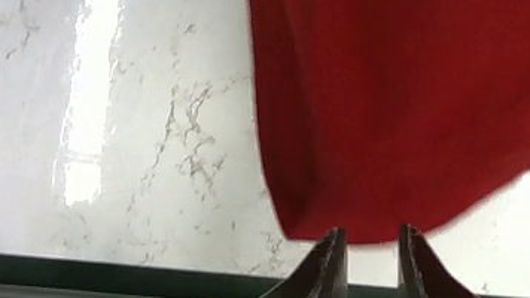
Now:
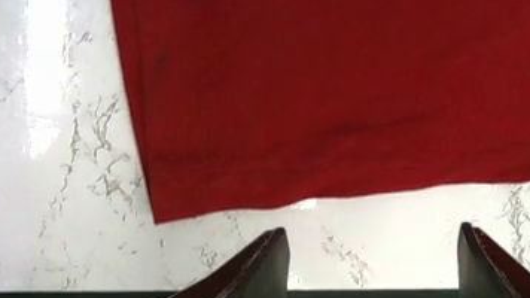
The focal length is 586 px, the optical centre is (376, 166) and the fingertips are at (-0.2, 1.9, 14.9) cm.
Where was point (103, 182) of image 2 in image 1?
[189, 162]
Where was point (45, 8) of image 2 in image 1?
[159, 2]
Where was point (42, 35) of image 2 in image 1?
[155, 25]
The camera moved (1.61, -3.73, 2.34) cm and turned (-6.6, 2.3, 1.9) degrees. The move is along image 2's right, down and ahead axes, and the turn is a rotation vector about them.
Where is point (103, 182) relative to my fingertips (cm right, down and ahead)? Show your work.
Match in image 1: (189, 162)
Lens distortion: small
Corrected for the turn = (189, 162) rotated by (6.6, -2.3, -1.9) degrees = (160, 100)
Parallax in y = 100 − 182 = -82 px
Pixels from centre = 100 − 166 = -66 px
Depth = (focal length × move down − pixels from centre × move ahead) ÷ parallax = (586 × (-3.73) − (-66) × 2.34) ÷ (-82) = (-2185.78 − (-154.44)) ÷ (-82) = -2031.34 ÷ (-82) = 24.8 cm
Right of the camera = (x − centre x) × depth ÷ focal length = (103 − 376) × 24.8 ÷ 586 = -11.6 cm
Down from the camera = (y − centre y) × depth ÷ focal length = (182 − 166) × 24.8 ÷ 586 = 0.7 cm
Offset = (right, down, depth) − fingertips = (-11.6, 0.7, 24.8) − (-0.2, 1.9, 14.9) = (-11.4, -1.2, 9.9) cm
Between the fingers? no
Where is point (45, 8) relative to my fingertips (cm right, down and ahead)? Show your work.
Match in image 1: (159, 2)
Lens distortion: small
Corrected for the turn = (159, 2) rotated by (6.6, -2.3, -1.9) degrees = (116, -69)
Parallax in y = -69 − 8 = -77 px
Pixels from centre = -69 − 166 = -235 px
Depth = (focal length × move down − pixels from centre × move ahead) ÷ parallax = (586 × (-3.73) − (-235) × 2.34) ÷ (-77) = (-2185.78 − (-549.9)) ÷ (-77) = -1635.88 ÷ (-77) = 21.2 cm
Right of the camera ≈ -12.1 cm
Down from the camera ≈ -5.8 cm
Offset = (right, down, depth) − fingertips = (-12.1, -5.8, 21.2) − (-0.2, 1.9, 14.9) = (-11.9, -7.7, 6.3) cm
Between the fingers? no
